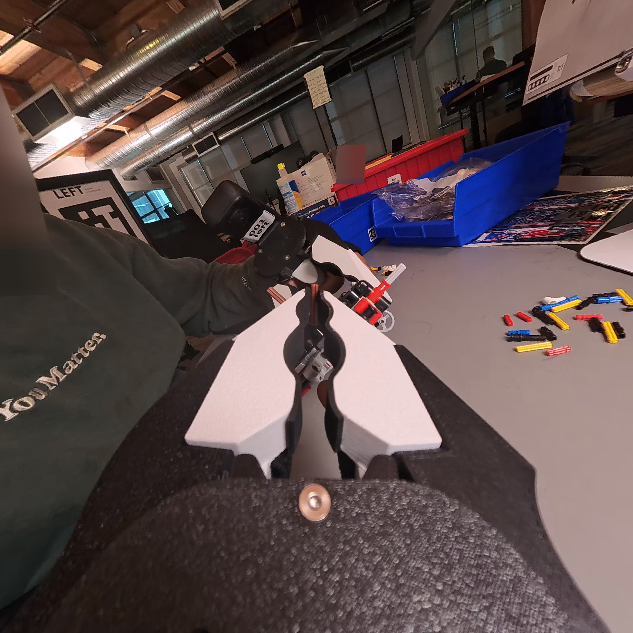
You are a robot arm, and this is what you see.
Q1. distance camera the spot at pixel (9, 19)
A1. Its depth is about 237.5 cm.

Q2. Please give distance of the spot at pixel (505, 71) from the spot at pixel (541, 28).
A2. Around 305.5 cm, point to point.

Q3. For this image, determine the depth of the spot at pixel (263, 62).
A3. Close to 446.5 cm.

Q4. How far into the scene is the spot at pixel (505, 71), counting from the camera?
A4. Estimated at 235.9 cm.

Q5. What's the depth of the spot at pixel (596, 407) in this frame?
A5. It's roughly 16.7 cm from the lens.

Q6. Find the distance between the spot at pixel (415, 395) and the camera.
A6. The camera is 7.6 cm from the spot at pixel (415, 395).

